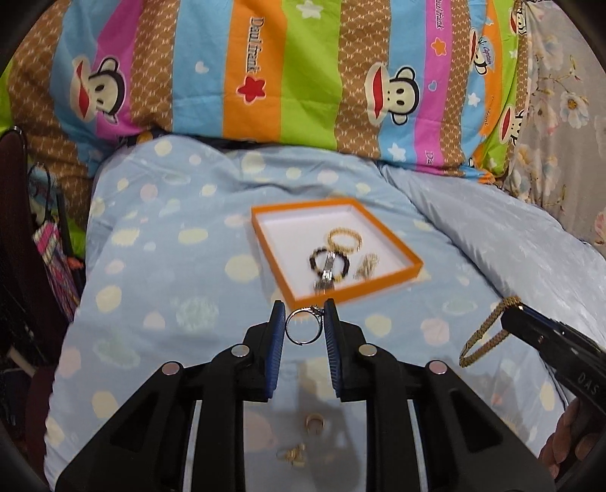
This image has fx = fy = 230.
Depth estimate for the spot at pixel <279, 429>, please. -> 15.3 centimetres.
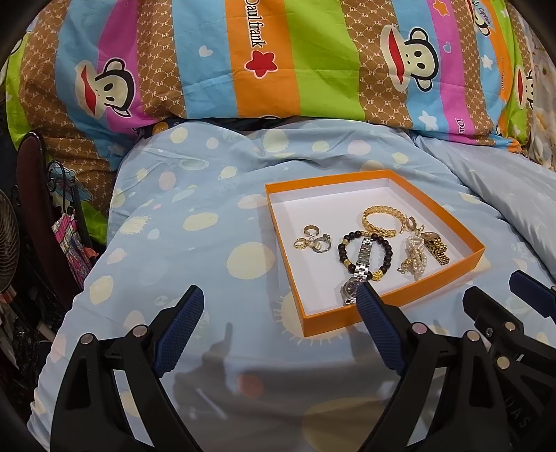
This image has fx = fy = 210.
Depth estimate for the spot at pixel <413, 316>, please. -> 13.7 centimetres.
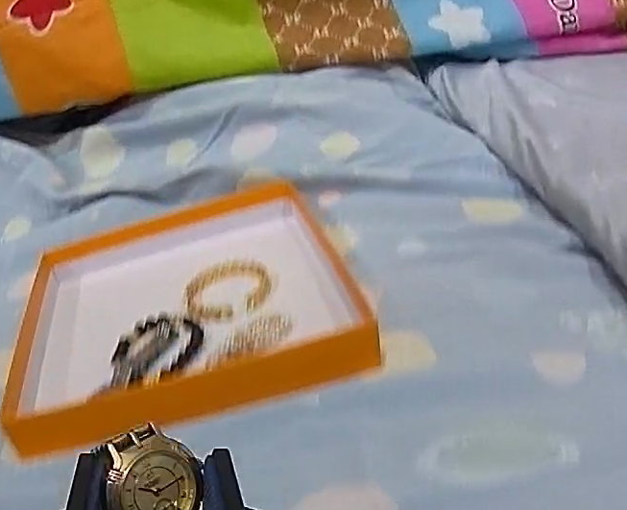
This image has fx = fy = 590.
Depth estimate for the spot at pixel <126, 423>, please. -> 28.6 centimetres.
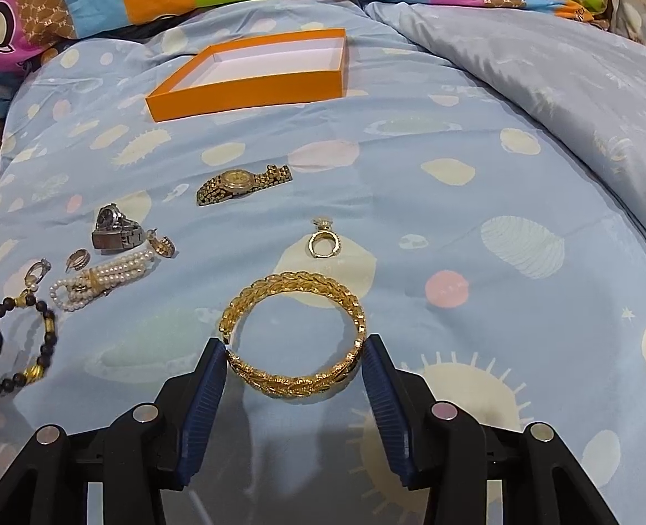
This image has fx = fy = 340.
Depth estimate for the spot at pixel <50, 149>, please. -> 35.4 centimetres.
